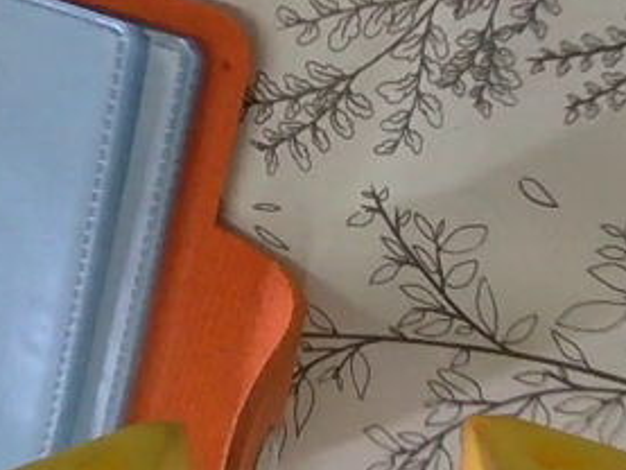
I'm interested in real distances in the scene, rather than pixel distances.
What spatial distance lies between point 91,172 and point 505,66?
0.192 ft

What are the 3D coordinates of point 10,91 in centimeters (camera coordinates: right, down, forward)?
(-4.4, -2.1, 12.8)

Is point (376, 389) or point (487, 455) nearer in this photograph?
point (487, 455)

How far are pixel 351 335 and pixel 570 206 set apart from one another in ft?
0.12

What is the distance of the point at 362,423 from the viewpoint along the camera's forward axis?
0.13 meters

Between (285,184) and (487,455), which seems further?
(285,184)

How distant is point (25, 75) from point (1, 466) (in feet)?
0.20

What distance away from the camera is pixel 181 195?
0.13 m

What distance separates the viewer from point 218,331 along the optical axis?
0.429 ft

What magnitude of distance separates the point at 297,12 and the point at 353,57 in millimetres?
10

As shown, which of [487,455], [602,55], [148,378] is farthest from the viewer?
[148,378]

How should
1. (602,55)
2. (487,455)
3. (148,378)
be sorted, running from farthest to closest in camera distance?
(148,378) → (602,55) → (487,455)

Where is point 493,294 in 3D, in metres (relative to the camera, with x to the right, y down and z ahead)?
(0.024, 0.008, 0.121)

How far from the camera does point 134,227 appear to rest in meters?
0.13

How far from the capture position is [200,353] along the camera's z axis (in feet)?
0.43

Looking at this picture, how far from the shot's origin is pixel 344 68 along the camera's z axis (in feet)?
0.39

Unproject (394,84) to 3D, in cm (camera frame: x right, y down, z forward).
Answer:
(1.1, -2.0, 11.7)

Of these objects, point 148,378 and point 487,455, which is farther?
point 148,378

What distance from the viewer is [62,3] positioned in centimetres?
12.2

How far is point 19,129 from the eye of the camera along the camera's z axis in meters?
0.13

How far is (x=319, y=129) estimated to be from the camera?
12.1cm

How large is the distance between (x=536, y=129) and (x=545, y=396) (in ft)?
0.12

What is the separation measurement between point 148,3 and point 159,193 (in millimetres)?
27
